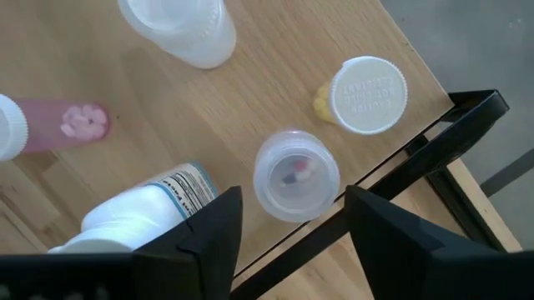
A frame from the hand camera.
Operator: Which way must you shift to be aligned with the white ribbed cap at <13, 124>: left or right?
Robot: left
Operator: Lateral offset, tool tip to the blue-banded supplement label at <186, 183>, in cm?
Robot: left 4.9 cm
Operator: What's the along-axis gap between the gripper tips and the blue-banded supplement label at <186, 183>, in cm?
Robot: 1.2 cm
